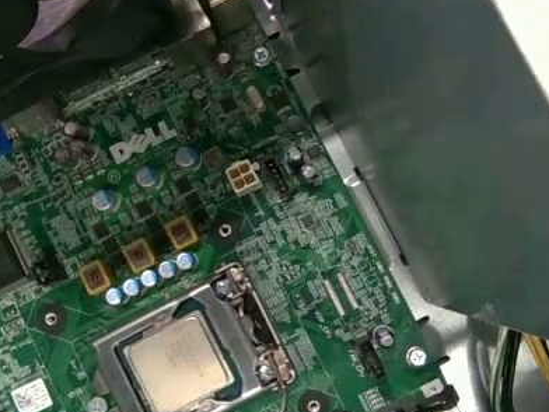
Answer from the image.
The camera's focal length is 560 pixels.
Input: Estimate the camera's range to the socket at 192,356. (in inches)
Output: It's 8.1 inches away.
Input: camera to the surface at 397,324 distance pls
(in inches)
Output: 8.4 inches, roughly.
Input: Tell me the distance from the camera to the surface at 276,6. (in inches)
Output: 8.8 inches, roughly.
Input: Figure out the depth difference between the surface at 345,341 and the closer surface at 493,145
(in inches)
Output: My estimate is 4.4 inches.
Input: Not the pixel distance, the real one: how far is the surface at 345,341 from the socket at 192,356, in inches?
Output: ~2.3 inches
